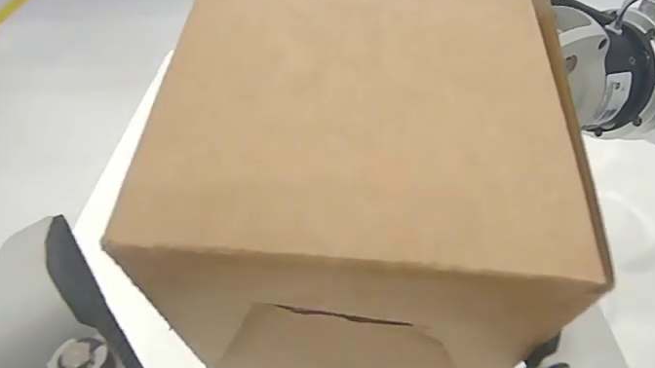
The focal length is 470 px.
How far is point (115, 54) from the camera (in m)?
1.95
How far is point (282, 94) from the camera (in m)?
0.09
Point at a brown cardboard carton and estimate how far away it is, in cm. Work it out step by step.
Pixel: (358, 194)
Endpoints: (138, 149), (591, 188)
Size in the image = √((591 - 138)² + (188 - 149)²) = 455 px
Physical size ≈ 7.9 cm
Depth = focal length × physical size / size in the image = 470 × 7.9 / 455 = 8.2 cm
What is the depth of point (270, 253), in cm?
7.3
